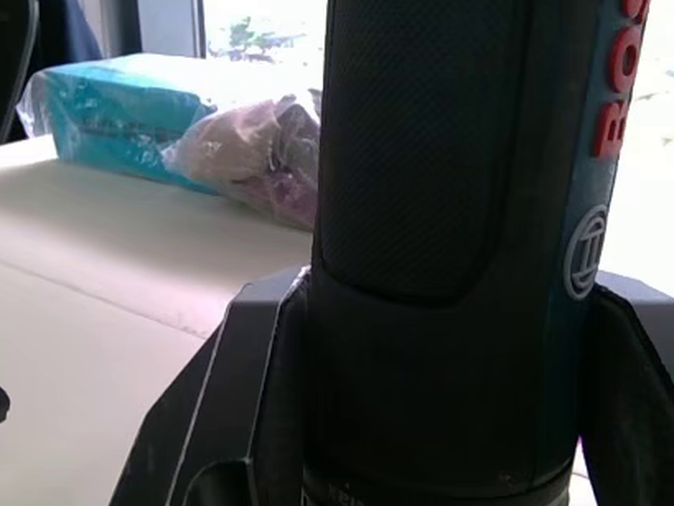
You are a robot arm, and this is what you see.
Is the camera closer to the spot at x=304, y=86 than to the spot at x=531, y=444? No
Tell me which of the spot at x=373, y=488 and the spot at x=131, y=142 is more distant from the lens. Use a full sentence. Between the spot at x=373, y=488 and the spot at x=131, y=142, the more distant from the lens is the spot at x=131, y=142.
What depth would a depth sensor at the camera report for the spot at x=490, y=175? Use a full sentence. The depth at the spot at x=490, y=175 is 0.066 m.
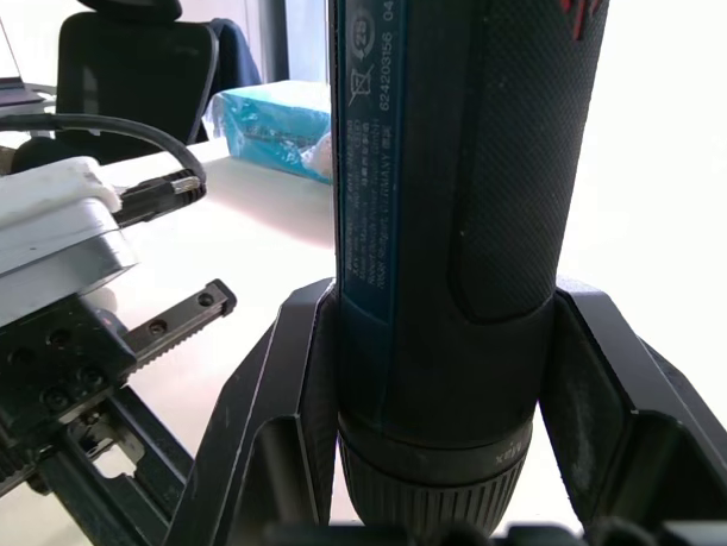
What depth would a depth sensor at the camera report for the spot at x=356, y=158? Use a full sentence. The depth at the spot at x=356, y=158 is 0.064 m.
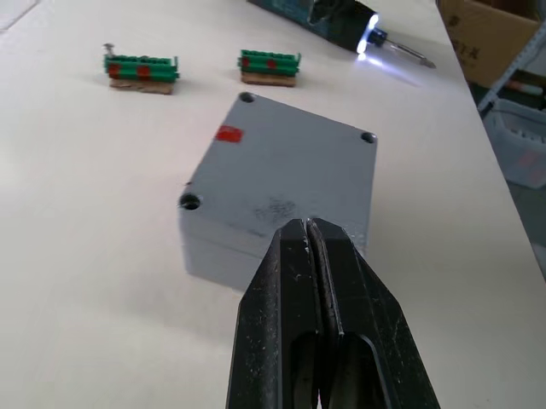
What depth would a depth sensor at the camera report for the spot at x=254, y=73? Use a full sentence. The depth at the spot at x=254, y=73 is 0.271 m.
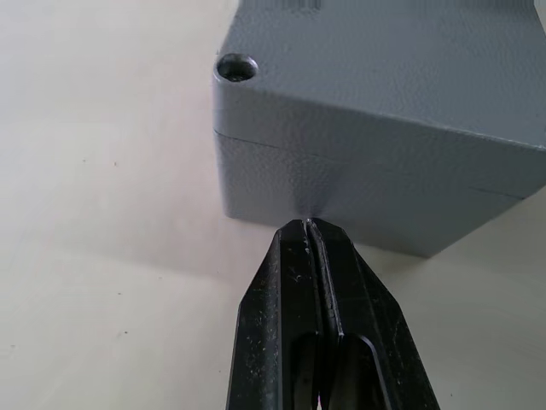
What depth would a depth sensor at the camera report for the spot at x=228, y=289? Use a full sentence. The depth at the spot at x=228, y=289 is 0.105 m.
